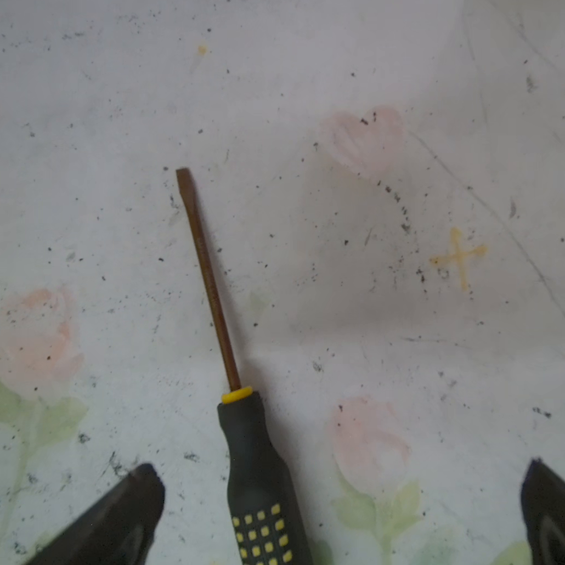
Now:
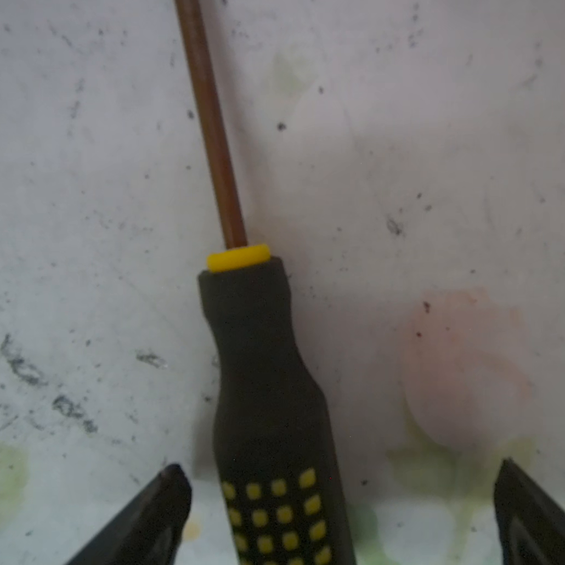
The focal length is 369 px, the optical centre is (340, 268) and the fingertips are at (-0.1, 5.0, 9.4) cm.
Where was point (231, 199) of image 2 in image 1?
[230, 360]
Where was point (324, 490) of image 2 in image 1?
[286, 517]
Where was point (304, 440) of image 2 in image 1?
[272, 485]
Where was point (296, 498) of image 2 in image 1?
[270, 521]
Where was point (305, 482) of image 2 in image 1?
[274, 511]
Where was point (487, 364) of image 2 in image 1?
[380, 437]
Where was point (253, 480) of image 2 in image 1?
[247, 512]
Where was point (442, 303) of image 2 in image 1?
[349, 405]
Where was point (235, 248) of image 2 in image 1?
[236, 390]
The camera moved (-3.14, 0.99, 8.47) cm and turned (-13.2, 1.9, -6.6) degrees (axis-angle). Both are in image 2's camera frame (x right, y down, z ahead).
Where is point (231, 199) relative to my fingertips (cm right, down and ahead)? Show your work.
Same point in image 1: (230, 360)
Lens distortion: small, but non-square pixels can throw off triangulation
Estimated depth ≈ 8.1 cm
Right of the camera = (x − centre x) × depth / focal length = (231 − 340) × 8.1 / 369 = -2.4 cm
Down from the camera = (y − centre y) × depth / focal length = (199 − 268) × 8.1 / 369 = -1.5 cm
From the fingertips = (right, down, depth) − fingertips = (-2.4, -1.5, 8.1) − (-0.1, 5.0, 9.4) = (-2.3, -6.5, -1.3) cm
Is that point where the fingertips would close? no
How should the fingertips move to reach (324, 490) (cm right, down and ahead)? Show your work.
Same point in image 1: (286, 517)
Lens distortion: small, but non-square pixels can throw off triangulation
Estimated depth ≈ 8.1 cm
Right of the camera ≈ -0.3 cm
Down from the camera ≈ 4.6 cm
From the fingertips = (right, down, depth) − fingertips = (-0.3, 4.6, 8.1) − (-0.1, 5.0, 9.4) = (-0.2, -0.4, -1.3) cm
Is that point where the fingertips would close? maybe
